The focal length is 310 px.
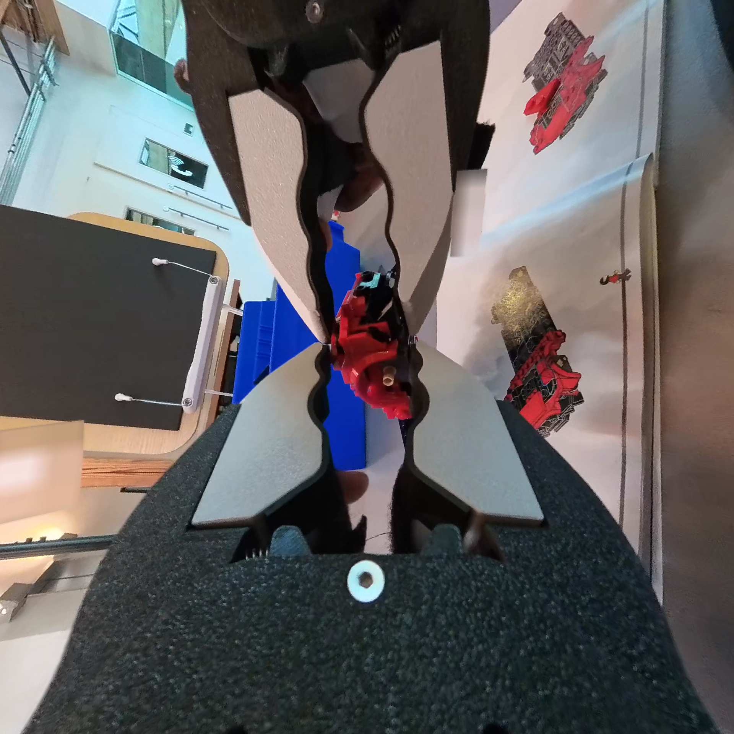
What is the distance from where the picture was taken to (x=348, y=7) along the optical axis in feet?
0.294

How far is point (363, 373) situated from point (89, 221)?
0.568m

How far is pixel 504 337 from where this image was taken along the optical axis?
0.187 meters

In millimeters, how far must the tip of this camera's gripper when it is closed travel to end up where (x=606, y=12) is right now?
227

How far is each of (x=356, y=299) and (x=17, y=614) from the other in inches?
227.75

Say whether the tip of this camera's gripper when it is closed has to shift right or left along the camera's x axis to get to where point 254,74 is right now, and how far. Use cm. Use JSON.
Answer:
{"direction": "left", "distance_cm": 3.7}

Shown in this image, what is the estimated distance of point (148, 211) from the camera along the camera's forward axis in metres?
4.117

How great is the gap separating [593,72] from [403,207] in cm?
16.4

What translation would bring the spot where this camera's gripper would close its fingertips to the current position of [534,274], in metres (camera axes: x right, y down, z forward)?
(0.096, -0.044, 0.032)

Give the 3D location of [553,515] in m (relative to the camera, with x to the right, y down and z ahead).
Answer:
(0.038, 0.030, 0.062)

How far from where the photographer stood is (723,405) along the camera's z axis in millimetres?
107

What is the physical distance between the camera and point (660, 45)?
0.466ft

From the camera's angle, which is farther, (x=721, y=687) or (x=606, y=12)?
(x=606, y=12)

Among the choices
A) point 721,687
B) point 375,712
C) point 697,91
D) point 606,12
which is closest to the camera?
point 375,712

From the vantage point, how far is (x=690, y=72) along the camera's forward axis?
0.132 m

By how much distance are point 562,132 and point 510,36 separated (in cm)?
12.4

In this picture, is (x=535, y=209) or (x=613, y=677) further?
(x=535, y=209)

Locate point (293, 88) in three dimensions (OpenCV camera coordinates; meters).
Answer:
(-0.026, -0.100, 0.111)

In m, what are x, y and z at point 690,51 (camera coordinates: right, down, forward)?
(0.140, -0.137, 0.133)

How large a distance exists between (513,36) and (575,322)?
0.775 feet

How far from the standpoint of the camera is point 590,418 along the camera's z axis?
0.459 feet

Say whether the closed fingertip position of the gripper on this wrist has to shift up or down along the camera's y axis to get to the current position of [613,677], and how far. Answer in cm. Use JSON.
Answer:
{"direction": "down", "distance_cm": 4.9}

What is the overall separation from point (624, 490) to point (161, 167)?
581.5 cm

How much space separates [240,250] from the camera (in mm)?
4670

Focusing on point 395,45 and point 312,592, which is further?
point 395,45

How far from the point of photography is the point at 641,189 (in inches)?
5.18

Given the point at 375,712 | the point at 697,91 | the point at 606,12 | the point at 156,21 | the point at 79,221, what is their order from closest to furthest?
the point at 375,712 < the point at 697,91 < the point at 606,12 < the point at 79,221 < the point at 156,21
